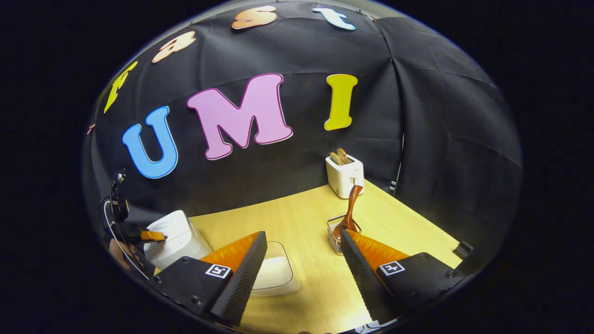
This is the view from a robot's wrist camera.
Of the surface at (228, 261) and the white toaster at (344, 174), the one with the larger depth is the white toaster at (344, 174).
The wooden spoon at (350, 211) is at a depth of 15.4 inches.
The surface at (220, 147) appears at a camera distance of 20.0 inches.
